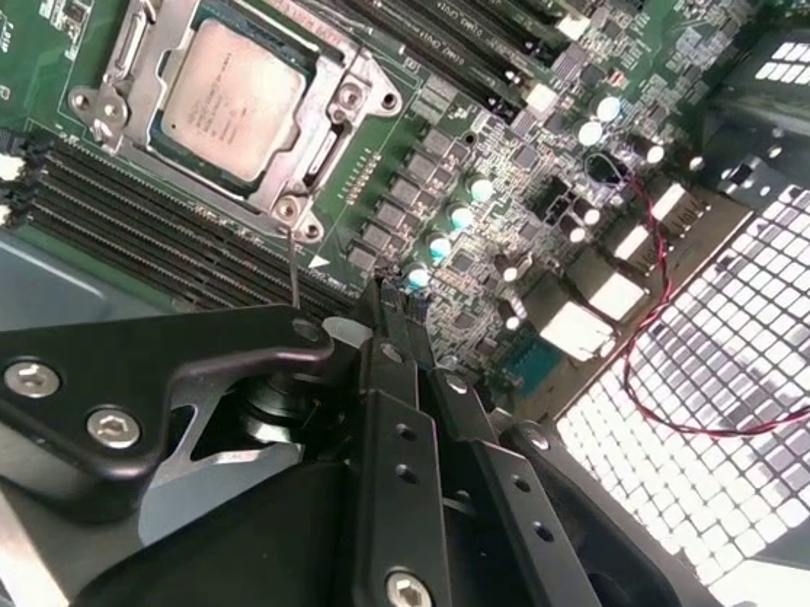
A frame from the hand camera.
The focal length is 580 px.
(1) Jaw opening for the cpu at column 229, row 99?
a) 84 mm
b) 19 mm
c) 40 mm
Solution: c
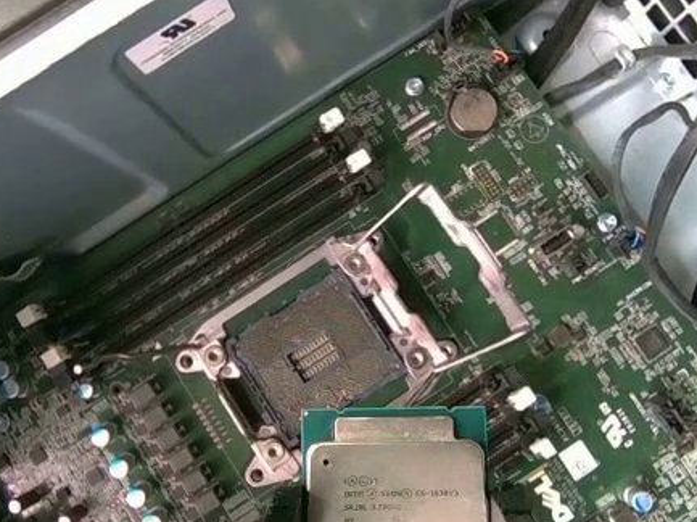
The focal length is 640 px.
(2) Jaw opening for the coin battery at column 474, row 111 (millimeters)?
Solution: 22 mm
